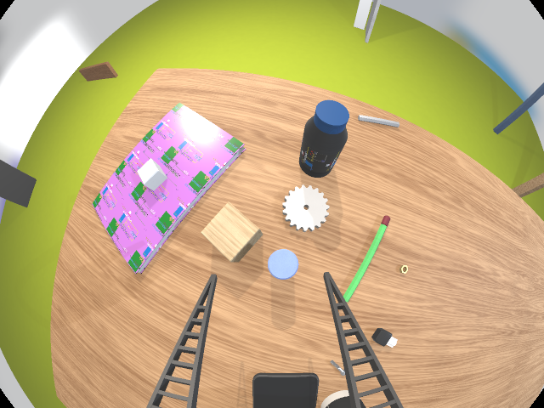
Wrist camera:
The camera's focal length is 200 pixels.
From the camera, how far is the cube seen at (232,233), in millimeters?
Somewhere near 186 millimeters.

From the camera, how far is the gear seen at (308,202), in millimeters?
Somewhere near 224 millimeters.

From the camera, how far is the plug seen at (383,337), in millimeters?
Somewhere near 172 millimeters.

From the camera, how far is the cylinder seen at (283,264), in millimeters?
Somewhere near 159 millimeters.

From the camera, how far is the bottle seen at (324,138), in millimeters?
Somewhere near 172 millimeters.

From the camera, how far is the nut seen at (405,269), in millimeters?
Somewhere near 204 millimeters.

